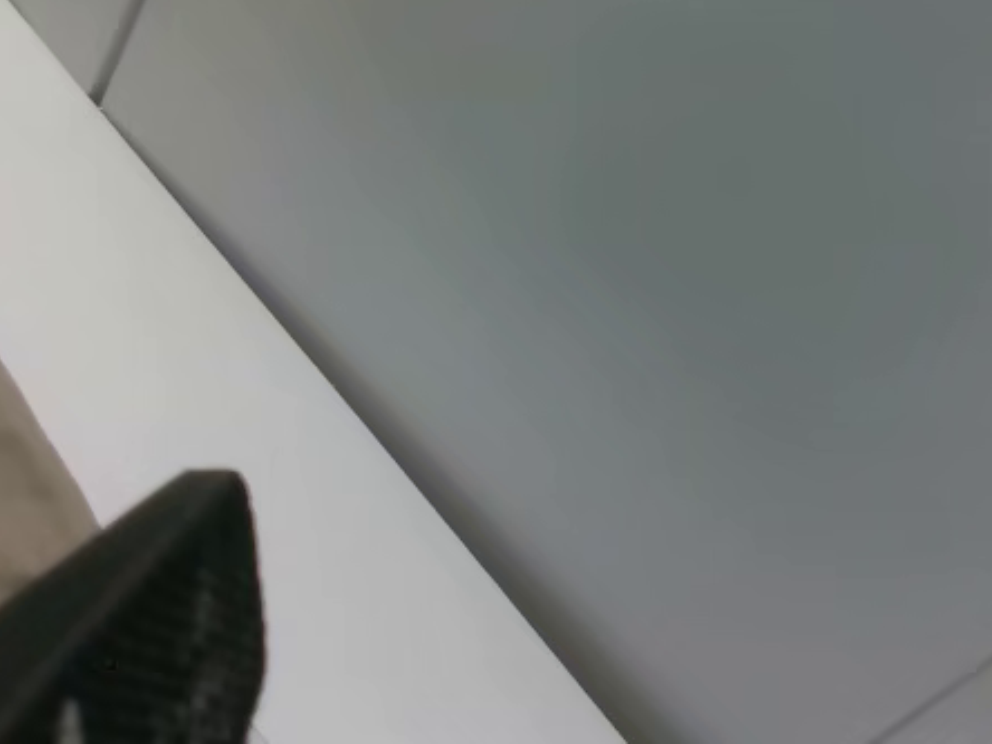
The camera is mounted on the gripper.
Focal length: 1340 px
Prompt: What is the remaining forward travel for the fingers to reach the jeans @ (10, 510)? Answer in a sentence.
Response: Along where the gripper points, the separation between its tips and the jeans @ (10, 510) is 24.9 cm.

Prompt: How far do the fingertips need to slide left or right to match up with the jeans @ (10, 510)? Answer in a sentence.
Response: Taken left-right from the claw, the jeans @ (10, 510) is located 20.9 cm left.

